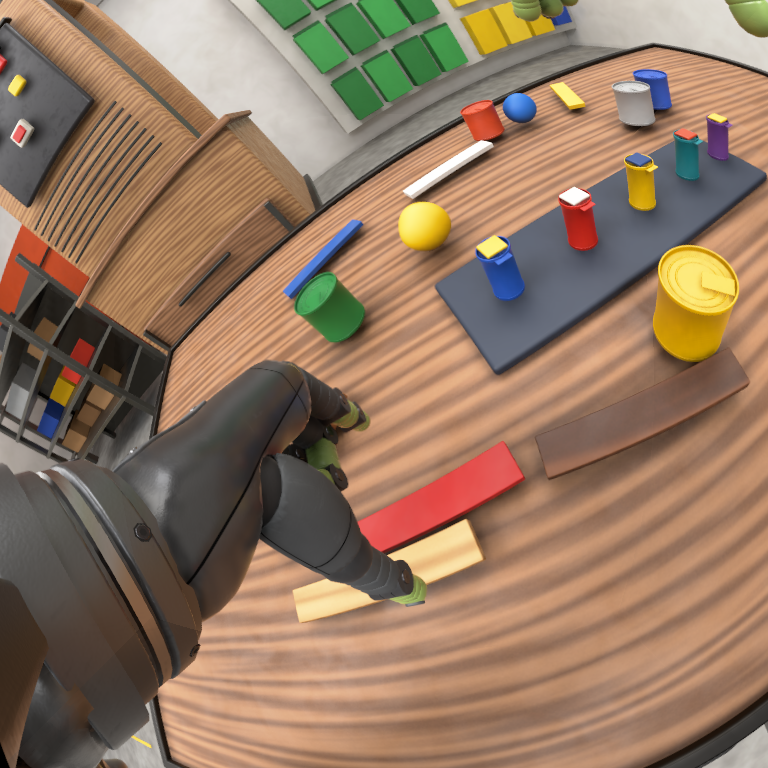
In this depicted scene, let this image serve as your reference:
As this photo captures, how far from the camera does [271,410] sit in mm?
107

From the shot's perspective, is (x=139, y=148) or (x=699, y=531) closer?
(x=699, y=531)

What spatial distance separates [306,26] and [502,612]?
14.407 feet

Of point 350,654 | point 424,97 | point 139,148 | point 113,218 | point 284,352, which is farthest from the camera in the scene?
point 424,97

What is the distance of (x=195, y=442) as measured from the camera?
77 mm

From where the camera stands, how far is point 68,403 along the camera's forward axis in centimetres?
250.1

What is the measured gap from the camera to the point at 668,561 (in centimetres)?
13.7

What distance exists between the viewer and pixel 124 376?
2723 millimetres

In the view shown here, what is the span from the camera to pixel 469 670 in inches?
6.56

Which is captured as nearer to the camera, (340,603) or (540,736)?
(540,736)

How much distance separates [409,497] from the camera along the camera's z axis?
23.5cm

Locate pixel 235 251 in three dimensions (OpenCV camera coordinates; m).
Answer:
(-0.697, -0.622, 1.432)

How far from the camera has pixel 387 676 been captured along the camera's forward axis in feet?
0.619

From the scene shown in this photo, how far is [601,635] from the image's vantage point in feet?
0.452

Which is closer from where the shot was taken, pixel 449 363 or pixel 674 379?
pixel 674 379

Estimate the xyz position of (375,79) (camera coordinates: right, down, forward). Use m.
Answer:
(-0.091, -3.260, 2.670)

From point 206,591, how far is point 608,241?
0.353 m

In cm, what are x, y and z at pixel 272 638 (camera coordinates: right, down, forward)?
(-10.5, 23.9, 25.0)

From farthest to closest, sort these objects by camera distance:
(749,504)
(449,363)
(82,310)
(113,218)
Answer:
(82,310)
(113,218)
(449,363)
(749,504)

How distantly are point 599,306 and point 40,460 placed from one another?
6.414 meters

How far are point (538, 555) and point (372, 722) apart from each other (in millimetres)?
182

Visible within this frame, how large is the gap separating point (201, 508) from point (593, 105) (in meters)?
0.716

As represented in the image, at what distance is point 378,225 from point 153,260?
4.726ft
